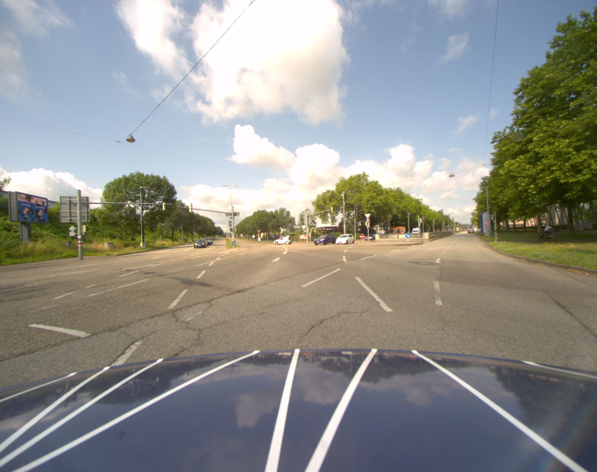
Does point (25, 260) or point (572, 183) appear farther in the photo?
point (25, 260)

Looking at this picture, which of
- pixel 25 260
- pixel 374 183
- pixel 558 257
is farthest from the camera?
pixel 374 183

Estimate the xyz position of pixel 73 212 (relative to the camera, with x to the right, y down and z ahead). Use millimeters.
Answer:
(-20682, -2118, 20848)

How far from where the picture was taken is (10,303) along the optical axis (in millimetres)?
5996

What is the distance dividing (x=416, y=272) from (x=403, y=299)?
415cm

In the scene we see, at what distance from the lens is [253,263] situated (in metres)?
11.7

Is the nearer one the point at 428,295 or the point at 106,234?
the point at 428,295

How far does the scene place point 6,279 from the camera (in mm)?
11384

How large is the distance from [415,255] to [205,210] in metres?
25.9

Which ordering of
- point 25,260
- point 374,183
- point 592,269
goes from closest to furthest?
point 592,269 → point 25,260 → point 374,183

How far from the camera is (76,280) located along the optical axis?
936cm

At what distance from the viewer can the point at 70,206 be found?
20.8 metres

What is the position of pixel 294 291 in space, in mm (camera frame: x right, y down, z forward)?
(-104, 1540, 6398)

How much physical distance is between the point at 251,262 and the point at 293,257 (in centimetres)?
305

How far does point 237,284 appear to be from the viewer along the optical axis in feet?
23.0

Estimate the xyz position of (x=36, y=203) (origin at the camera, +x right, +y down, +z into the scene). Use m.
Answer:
(-26.97, -3.37, 23.37)

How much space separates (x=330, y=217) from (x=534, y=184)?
42.5 m

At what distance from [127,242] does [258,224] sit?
28.5 m

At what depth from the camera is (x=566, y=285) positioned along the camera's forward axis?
6958 millimetres

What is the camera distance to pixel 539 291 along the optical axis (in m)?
6.08

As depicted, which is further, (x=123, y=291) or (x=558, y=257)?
(x=558, y=257)

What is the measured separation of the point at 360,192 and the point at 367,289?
173ft

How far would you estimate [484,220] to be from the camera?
61580mm
